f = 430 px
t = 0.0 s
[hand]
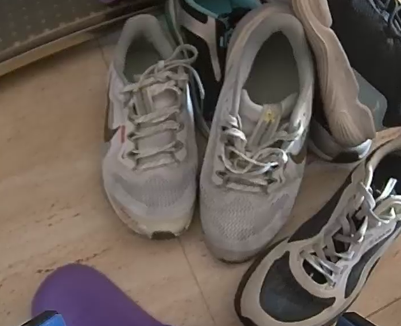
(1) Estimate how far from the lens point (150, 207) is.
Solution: 41.3 cm.
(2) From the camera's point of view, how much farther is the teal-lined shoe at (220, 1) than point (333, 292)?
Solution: 8.8 cm.
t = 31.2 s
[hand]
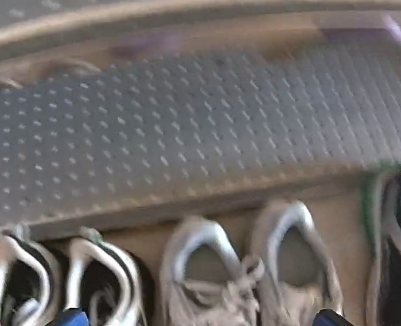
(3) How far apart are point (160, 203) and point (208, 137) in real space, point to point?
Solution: 9.3 cm.
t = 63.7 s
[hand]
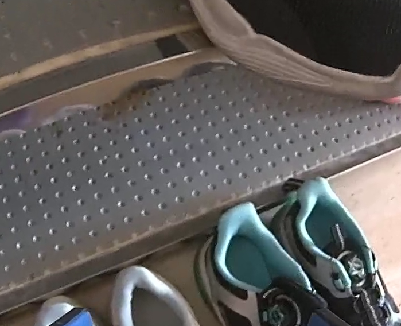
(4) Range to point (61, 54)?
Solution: 22.8 cm.
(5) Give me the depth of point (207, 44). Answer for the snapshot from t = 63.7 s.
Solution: 24.6 cm.
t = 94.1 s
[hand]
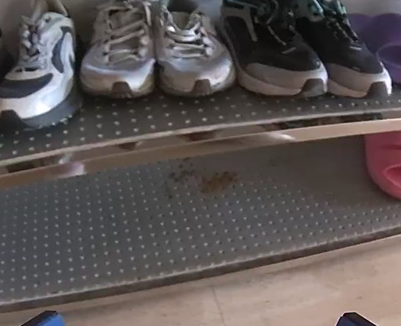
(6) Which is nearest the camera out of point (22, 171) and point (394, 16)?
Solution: Point (22, 171).
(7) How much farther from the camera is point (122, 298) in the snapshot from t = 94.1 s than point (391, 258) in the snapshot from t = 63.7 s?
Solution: 13.0 cm.
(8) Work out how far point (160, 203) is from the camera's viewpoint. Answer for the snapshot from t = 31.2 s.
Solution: 45.3 cm.
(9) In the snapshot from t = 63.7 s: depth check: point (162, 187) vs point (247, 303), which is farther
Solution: Point (162, 187).
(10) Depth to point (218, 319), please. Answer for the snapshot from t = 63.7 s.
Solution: 44.0 cm.
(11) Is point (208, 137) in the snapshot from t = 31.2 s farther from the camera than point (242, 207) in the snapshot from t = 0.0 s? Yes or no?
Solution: Yes.
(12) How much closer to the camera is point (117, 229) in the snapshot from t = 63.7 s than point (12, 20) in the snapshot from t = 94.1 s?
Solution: 18.4 cm.
